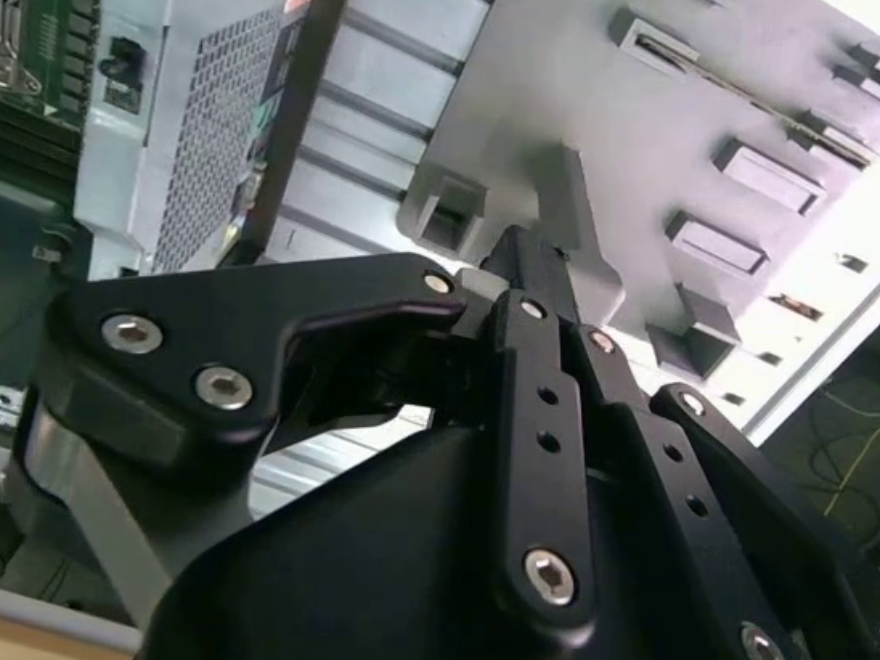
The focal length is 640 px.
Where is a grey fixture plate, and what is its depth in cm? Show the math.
Position in the image: (546, 81)
Endpoints: (482, 32), (808, 231)
Apparent span = sqrt((808 - 482)^2 + (231 - 32)^2) = 382 px
True span: about 21.4 cm
Distance = focal length * true span / apparent span = 640 * 21.4 / 382 = 35.9 cm
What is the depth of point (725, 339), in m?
0.356
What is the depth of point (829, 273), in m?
0.385
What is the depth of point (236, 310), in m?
0.086
